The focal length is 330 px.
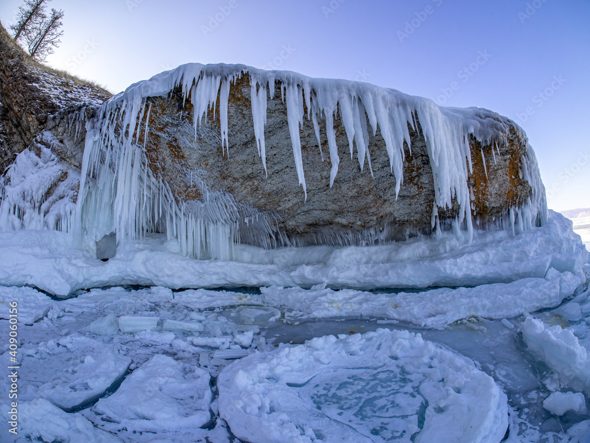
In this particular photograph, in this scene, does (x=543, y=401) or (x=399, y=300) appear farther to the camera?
(x=399, y=300)

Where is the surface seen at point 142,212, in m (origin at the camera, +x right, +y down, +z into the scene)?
(-2.39, -0.13, 5.25)

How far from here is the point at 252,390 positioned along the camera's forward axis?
2260mm

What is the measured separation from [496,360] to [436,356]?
49 centimetres

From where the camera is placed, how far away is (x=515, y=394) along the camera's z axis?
223 cm

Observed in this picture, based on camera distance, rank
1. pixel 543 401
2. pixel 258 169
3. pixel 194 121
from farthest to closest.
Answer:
pixel 258 169 → pixel 194 121 → pixel 543 401

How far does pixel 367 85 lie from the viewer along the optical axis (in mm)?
4090

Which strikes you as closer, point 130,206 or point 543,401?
point 543,401

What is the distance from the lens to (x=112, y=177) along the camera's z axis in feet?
16.5

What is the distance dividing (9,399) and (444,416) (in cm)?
257

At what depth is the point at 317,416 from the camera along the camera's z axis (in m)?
2.07

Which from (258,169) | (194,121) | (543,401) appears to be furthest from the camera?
(258,169)

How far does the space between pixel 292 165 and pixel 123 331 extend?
2.95m

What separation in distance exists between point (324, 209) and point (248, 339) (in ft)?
8.49

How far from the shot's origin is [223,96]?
13.3 feet

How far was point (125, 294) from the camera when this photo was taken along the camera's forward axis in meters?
4.91

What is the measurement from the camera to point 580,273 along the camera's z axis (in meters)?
4.50

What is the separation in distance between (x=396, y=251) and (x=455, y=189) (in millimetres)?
1254

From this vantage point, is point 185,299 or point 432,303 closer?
point 432,303

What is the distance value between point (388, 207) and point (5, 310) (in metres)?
5.07

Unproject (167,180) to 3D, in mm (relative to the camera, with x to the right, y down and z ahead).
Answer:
(-1914, -615, 5008)

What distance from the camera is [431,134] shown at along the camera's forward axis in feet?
13.7

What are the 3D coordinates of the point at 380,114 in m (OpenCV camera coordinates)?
(1.05, -1.31, 4.10)
